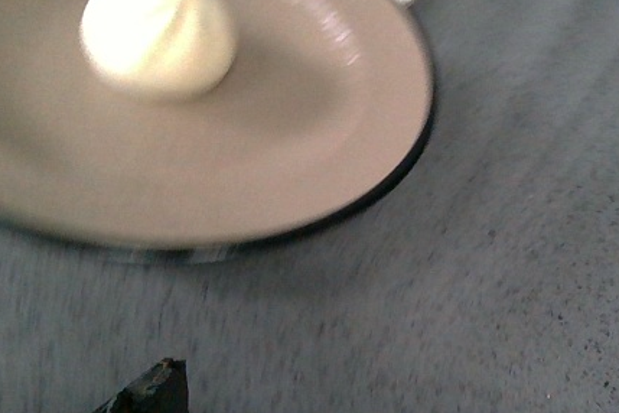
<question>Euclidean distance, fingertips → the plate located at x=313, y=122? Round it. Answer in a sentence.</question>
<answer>The distance separating the plate located at x=313, y=122 from the fingertips is 18 cm.</answer>
